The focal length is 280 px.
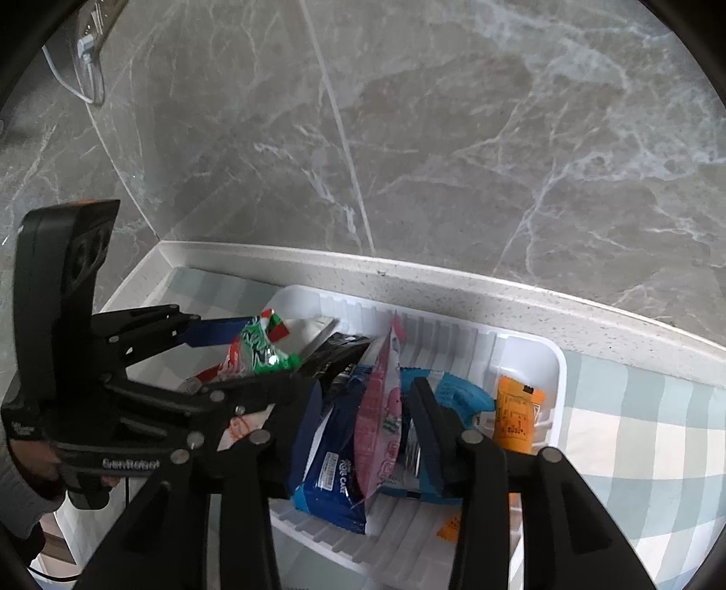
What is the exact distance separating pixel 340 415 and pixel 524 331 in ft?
0.527

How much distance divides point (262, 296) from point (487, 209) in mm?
262

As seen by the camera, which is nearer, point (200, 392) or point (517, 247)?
point (200, 392)

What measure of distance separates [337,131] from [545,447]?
0.202 meters

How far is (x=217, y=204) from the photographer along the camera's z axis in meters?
0.272

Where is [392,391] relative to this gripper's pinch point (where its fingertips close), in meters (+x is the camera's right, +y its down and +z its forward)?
(0.015, 0.008, 0.025)

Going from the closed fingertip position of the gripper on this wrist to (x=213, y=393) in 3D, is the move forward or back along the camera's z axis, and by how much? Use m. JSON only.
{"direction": "back", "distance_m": 0.021}

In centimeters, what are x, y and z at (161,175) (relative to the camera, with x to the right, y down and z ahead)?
(-27.4, -18.6, 26.7)

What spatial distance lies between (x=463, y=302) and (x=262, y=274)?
23.5 centimetres

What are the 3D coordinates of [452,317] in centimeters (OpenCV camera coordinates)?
(7.1, 0.4, 21.6)

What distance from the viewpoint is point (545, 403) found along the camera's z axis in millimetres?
161

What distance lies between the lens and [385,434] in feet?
0.489

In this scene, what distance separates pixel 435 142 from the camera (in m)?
0.138

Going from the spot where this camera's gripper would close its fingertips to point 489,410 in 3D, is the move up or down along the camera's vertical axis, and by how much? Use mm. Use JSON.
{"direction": "down", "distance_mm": 28}

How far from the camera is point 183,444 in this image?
78 millimetres

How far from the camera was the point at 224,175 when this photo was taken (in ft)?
0.756

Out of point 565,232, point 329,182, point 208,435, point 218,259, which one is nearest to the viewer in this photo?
point 208,435

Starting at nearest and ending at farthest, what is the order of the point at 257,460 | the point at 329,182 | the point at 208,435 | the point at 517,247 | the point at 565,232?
the point at 257,460
the point at 208,435
the point at 565,232
the point at 517,247
the point at 329,182

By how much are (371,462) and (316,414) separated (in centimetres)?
6.0

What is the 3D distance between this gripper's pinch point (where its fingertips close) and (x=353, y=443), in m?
0.059

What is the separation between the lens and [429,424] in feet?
0.294

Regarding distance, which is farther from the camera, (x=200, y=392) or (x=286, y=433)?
(x=200, y=392)

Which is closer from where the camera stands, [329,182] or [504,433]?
[504,433]

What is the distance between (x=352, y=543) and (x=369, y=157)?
25.8 cm

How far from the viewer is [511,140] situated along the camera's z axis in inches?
4.54

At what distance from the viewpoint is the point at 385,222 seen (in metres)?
0.206

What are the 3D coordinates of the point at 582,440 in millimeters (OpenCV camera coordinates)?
(172, 100, 150)
